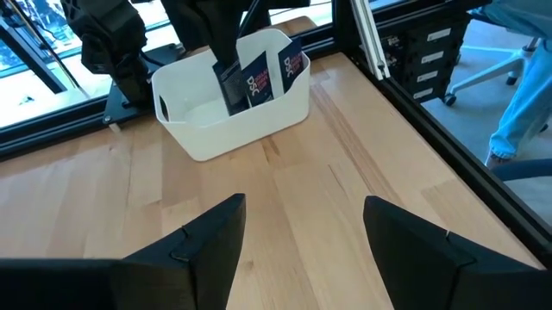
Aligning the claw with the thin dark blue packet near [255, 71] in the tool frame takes 4 centimeters left and 4 centimeters up.
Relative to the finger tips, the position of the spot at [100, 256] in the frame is lower.
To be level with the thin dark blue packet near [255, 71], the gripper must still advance 24 centimeters.
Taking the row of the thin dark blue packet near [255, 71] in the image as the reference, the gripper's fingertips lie below it.
